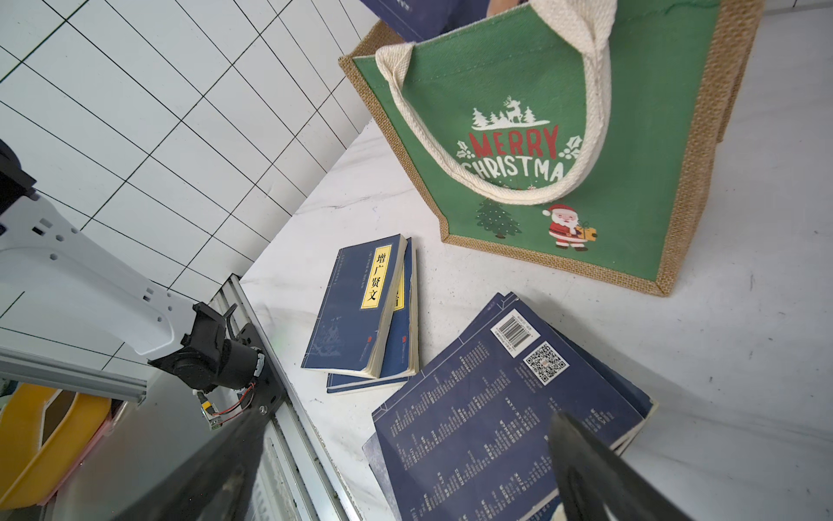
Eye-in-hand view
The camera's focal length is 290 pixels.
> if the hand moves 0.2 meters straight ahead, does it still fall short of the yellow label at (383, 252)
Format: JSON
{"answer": true}
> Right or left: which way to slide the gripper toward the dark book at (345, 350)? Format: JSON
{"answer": "left"}
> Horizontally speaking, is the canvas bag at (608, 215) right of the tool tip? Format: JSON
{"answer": true}
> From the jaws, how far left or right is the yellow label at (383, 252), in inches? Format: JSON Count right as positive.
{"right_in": -1.4}
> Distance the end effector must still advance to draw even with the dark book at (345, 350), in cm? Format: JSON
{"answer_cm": 21.8}
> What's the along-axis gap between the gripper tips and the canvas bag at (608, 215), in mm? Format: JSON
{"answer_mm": 170}
